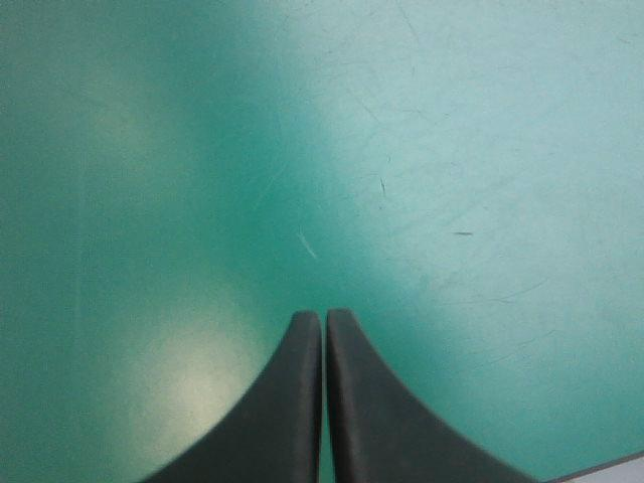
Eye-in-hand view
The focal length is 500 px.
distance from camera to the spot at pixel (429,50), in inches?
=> 11.5 inches
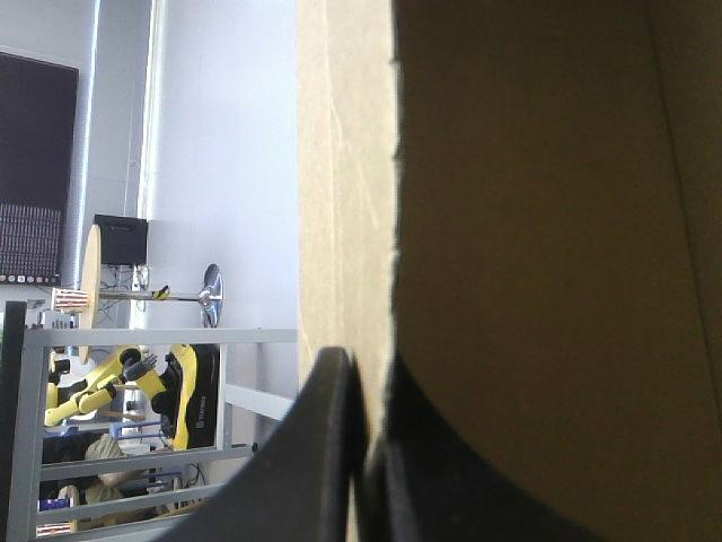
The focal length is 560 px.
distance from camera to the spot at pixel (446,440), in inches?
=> 3.2 inches
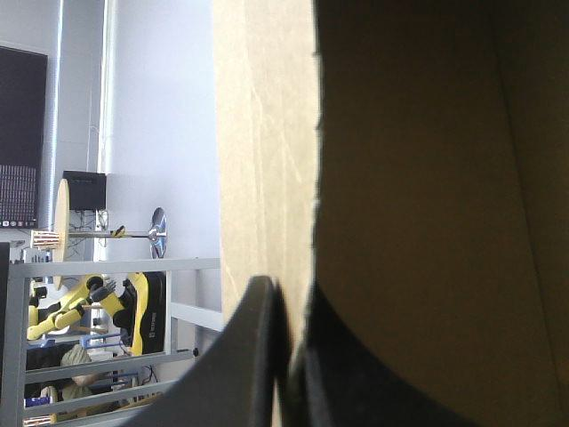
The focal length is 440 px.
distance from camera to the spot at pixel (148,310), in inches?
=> 88.5 inches
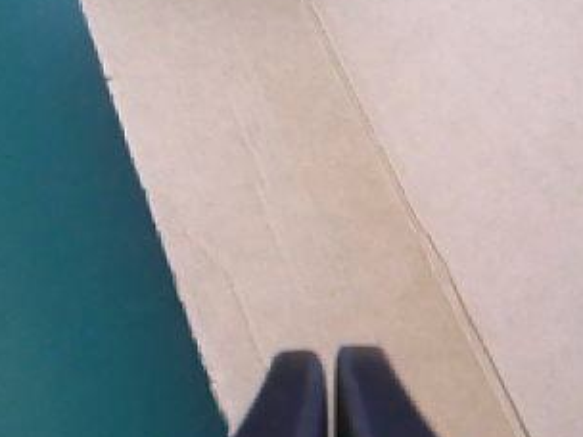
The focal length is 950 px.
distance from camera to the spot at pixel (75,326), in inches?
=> 13.4 inches
